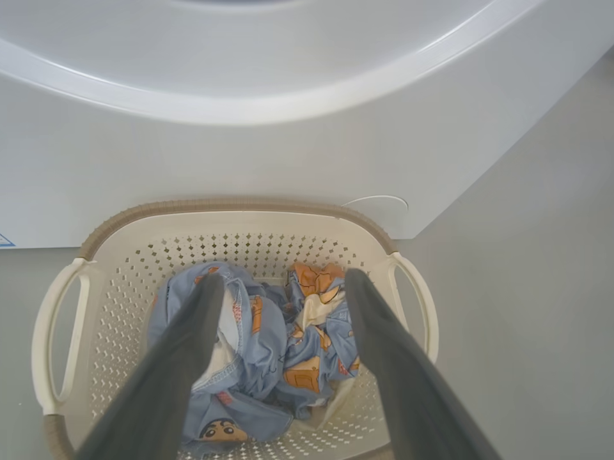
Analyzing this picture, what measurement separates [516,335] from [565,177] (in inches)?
17.99

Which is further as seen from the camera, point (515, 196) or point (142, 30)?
point (515, 196)

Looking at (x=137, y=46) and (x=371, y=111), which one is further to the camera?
(x=371, y=111)

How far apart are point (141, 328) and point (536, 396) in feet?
1.732

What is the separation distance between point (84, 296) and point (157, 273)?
0.101 meters

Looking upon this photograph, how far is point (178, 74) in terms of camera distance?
22.2 cm

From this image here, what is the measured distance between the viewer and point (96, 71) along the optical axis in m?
0.207

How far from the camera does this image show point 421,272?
0.496 metres

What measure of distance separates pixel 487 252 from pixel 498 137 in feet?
0.978

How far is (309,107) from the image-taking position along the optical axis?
251mm

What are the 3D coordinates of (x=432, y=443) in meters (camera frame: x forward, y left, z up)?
(0.055, -0.023, -0.039)

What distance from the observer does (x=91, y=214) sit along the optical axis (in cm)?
31.4

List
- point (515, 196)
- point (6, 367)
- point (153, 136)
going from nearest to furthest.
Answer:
point (153, 136), point (6, 367), point (515, 196)

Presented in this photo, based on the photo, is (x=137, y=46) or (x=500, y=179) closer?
(x=137, y=46)

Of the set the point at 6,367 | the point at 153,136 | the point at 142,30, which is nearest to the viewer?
the point at 142,30

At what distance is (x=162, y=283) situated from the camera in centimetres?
35.3

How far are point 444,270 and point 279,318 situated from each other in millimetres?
321

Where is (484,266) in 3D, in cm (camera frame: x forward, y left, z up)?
(53.1, -29.8, -6.2)

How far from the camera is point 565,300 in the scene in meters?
0.532

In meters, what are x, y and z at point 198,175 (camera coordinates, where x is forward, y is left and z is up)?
(0.288, 0.100, 0.050)

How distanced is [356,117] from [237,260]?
0.720ft

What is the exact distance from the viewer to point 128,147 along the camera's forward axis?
248mm

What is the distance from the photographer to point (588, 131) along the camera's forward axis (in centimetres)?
85.3
